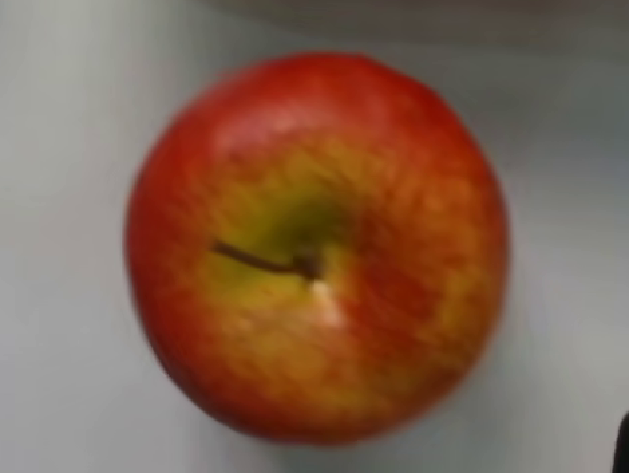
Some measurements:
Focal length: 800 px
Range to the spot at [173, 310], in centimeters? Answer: That's 14.9 cm.
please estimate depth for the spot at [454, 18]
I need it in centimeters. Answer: It's 21.8 cm away.
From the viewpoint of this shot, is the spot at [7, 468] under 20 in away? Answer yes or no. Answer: Yes.
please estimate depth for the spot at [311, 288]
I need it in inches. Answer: Approximately 5.9 in.
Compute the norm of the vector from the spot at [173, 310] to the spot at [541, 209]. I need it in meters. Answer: 0.116 m
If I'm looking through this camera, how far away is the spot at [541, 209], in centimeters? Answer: Approximately 22.2 cm.
